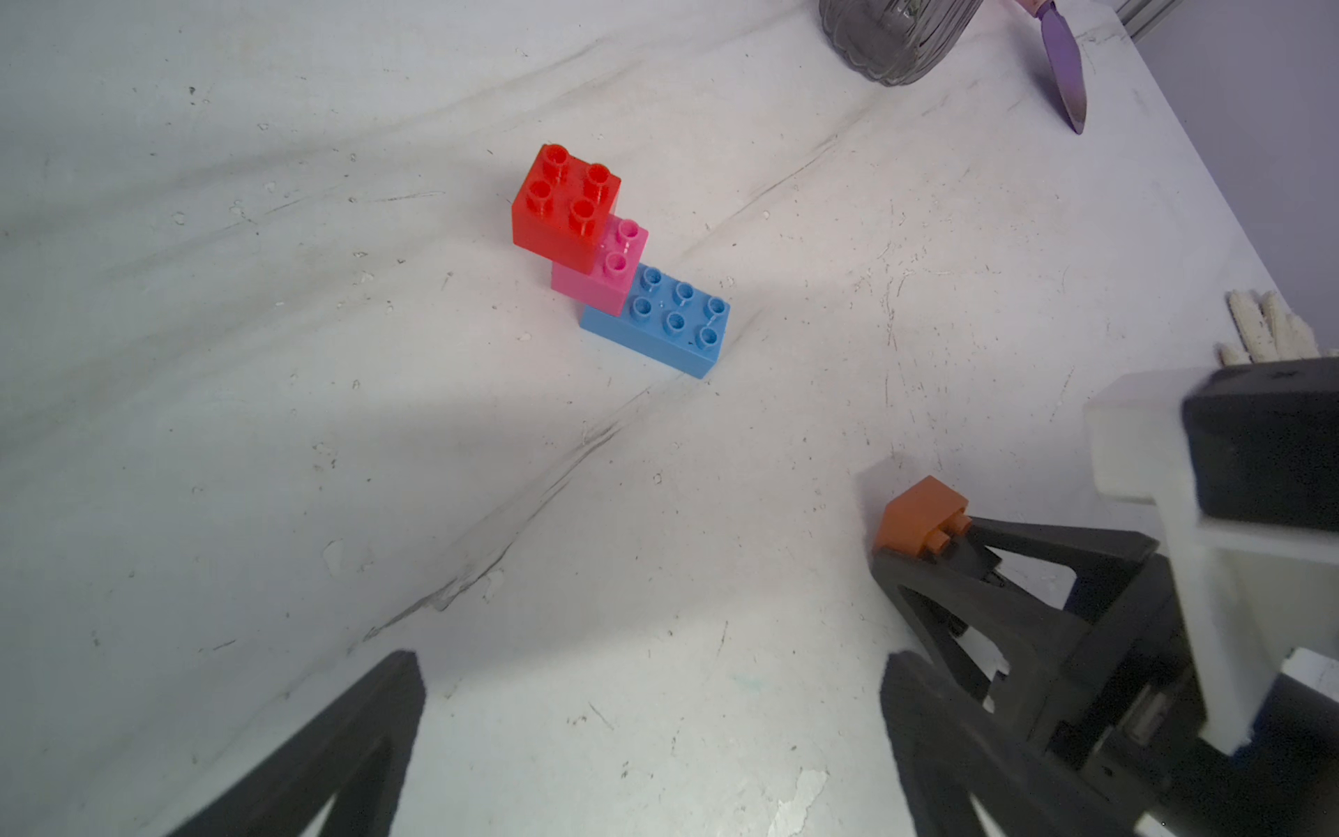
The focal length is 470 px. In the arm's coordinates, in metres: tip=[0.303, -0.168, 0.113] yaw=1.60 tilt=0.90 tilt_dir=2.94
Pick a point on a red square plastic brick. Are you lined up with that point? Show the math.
Red square plastic brick: pixel (565, 199)
Going straight down, the gripper lands at: (590, 652)
Gap right in the image ≈ -0.026 m
Gap up in the image ≈ 0.144 m
Image right, in the arm's axes = (cos(yaw), sin(yaw)) = (cos(1.60), sin(1.60)) = (-0.029, 1.000)
Image up, in the arm's axes = (-sin(yaw), cos(yaw)) = (-1.000, -0.029)
Move = gap right * image right + gap up * image up = -0.026 * (-0.029, 1.000) + 0.144 * (-1.000, -0.029) = (-0.143, -0.030) m
New position = tip + move = (0.303, -0.168) + (-0.143, -0.030) = (0.160, -0.198) m
Distance to move = sqrt((-0.143)^2 + (-0.030)^2) = 0.146 m
Lined up (within 0.02 m)? 0.146 >= 0.02, so no
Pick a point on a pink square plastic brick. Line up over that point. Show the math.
Pink square plastic brick: pixel (598, 280)
Going straight down, the gripper lands at: (590, 652)
Gap right in the image ≈ -0.010 m
Gap up in the image ≈ 0.126 m
Image right, in the arm's axes = (cos(yaw), sin(yaw)) = (cos(1.60), sin(1.60)) = (-0.029, 1.000)
Image up, in the arm's axes = (-sin(yaw), cos(yaw)) = (-1.000, -0.029)
Move = gap right * image right + gap up * image up = -0.010 * (-0.029, 1.000) + 0.126 * (-1.000, -0.029) = (-0.126, -0.014) m
New position = tip + move = (0.303, -0.168) + (-0.126, -0.014) = (0.177, -0.182) m
Distance to move = sqrt((-0.126)^2 + (-0.014)^2) = 0.127 m
Lined up to begin with (within 0.02 m)? 0.127 >= 0.02, so no
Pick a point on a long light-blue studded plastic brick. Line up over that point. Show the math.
Long light-blue studded plastic brick: pixel (667, 330)
Going straight down, the gripper lands at: (590, 652)
Gap right in the image ≈ 0.024 m
Gap up in the image ≈ 0.121 m
Image right, in the arm's axes = (cos(yaw), sin(yaw)) = (cos(1.60), sin(1.60)) = (-0.029, 1.000)
Image up, in the arm's axes = (-sin(yaw), cos(yaw)) = (-1.000, -0.029)
Move = gap right * image right + gap up * image up = 0.024 * (-0.029, 1.000) + 0.121 * (-1.000, -0.029) = (-0.122, 0.020) m
New position = tip + move = (0.303, -0.168) + (-0.122, 0.020) = (0.181, -0.148) m
Distance to move = sqrt((-0.122)^2 + 0.020^2) = 0.124 m
Lined up to begin with (within 0.02 m)? 0.124 >= 0.02, so no
